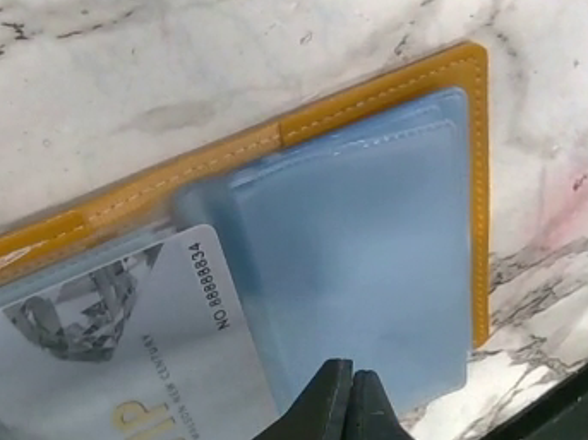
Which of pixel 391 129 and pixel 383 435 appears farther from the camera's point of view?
pixel 391 129

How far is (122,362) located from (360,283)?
0.199ft

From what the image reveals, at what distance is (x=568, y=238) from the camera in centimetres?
22.7

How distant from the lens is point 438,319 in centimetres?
19.2

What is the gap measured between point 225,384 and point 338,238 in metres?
0.04

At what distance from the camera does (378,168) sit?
0.16m

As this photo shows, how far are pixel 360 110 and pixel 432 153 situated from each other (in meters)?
0.02

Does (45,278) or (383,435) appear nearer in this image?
(383,435)

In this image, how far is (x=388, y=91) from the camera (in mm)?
158

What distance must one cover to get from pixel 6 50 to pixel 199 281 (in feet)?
0.18

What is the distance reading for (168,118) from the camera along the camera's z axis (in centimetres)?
13.8

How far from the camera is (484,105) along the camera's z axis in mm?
175

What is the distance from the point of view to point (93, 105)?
0.427ft

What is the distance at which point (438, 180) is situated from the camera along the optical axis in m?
0.17

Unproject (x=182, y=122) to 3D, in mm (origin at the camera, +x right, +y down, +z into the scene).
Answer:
(-22, -19, 140)

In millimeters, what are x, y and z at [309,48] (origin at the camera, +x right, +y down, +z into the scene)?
(4, -35, 146)

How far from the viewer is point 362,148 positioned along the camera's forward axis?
0.15 meters

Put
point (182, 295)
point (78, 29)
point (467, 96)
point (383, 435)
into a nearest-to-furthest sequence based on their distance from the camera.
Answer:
point (383, 435), point (78, 29), point (182, 295), point (467, 96)

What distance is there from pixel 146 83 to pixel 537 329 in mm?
179

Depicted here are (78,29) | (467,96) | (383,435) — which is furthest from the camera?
(467,96)

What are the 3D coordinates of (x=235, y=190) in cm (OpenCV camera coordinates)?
(-1.2, -0.6, 14.2)

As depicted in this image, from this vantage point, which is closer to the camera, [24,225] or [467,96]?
[24,225]

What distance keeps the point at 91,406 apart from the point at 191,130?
64mm
